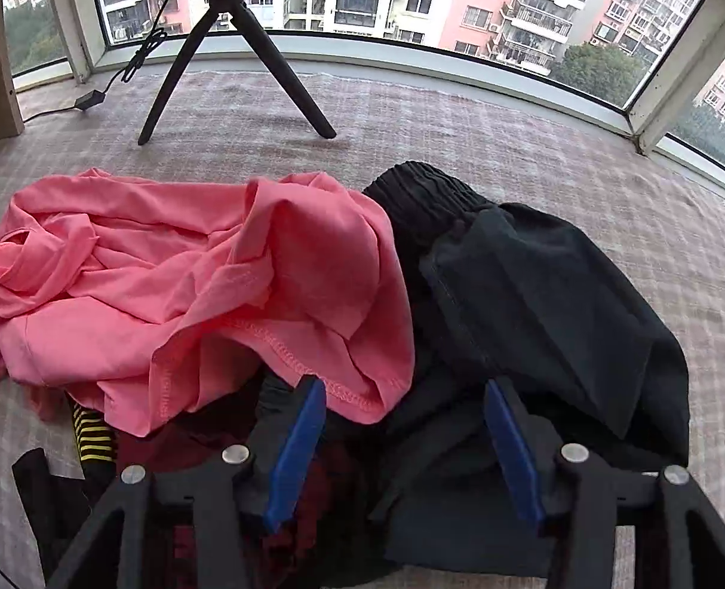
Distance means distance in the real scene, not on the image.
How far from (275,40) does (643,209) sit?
511 millimetres

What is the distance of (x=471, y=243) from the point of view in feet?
0.452

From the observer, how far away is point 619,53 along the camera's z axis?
0.333 metres

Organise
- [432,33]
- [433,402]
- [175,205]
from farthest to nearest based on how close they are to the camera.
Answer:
[432,33]
[175,205]
[433,402]

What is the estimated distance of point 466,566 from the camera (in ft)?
0.439

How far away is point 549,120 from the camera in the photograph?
1.256 ft

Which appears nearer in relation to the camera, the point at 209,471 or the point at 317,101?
the point at 209,471

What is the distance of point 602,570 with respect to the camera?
3.7 cm

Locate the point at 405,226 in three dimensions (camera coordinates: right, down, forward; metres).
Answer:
(0.019, -0.030, 0.160)

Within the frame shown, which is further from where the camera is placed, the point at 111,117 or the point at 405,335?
the point at 111,117

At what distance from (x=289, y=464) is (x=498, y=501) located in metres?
0.111

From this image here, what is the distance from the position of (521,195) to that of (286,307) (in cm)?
26.3

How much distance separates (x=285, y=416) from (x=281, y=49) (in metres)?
0.452

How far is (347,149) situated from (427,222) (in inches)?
7.89

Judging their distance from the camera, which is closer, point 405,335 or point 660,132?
point 405,335

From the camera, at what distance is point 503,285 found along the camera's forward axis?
0.128 meters

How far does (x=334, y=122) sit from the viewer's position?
0.338m

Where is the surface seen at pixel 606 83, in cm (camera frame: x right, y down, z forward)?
(34.8, -31.2, 38.5)

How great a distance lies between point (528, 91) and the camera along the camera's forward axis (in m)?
0.389

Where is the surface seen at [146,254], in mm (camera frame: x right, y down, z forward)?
(-163, -29, 242)

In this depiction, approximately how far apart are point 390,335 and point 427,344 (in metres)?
0.016

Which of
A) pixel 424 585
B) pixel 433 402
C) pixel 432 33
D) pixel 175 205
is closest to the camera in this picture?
pixel 433 402

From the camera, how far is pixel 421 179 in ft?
0.538
